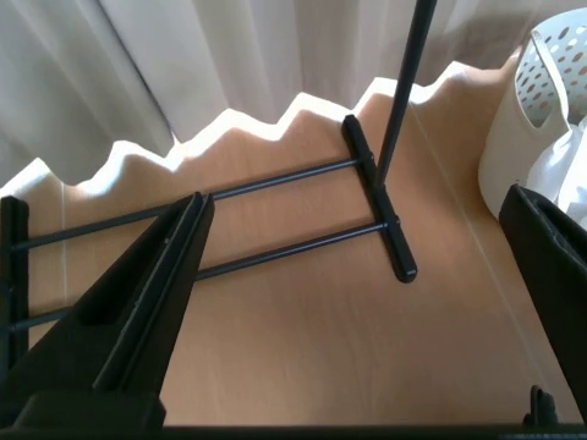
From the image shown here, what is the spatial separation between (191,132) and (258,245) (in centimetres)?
28.6

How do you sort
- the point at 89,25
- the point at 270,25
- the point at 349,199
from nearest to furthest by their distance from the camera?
the point at 89,25 < the point at 270,25 < the point at 349,199

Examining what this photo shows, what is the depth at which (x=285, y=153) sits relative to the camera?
92.6 cm

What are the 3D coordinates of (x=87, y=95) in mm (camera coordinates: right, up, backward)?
(-373, 227, -765)

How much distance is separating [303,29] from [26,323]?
2.484 feet

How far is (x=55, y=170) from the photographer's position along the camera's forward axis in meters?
0.828

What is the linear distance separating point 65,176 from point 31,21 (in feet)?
1.027

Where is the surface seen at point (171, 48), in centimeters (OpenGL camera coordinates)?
(-20.5, 29.4, -70.3)

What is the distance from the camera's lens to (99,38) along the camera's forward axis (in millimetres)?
620

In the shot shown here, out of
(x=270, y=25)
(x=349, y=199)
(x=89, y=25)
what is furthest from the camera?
(x=349, y=199)

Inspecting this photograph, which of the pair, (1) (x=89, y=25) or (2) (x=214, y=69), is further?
(2) (x=214, y=69)

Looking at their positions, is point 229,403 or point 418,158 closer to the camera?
point 229,403

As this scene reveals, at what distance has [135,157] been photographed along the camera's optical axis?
3.076ft

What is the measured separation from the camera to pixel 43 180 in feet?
3.030

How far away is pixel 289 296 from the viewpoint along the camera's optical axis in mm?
786

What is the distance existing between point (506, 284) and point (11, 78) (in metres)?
0.945

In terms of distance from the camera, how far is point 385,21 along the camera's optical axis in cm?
79.3

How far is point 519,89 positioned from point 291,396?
65.8 centimetres

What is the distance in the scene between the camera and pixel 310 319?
2.511 ft

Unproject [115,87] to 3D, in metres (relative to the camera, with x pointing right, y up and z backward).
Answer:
(-0.300, 0.227, -0.711)

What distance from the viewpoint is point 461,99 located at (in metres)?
0.974

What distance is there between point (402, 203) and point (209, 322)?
46.4 centimetres

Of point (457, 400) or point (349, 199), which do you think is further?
point (349, 199)
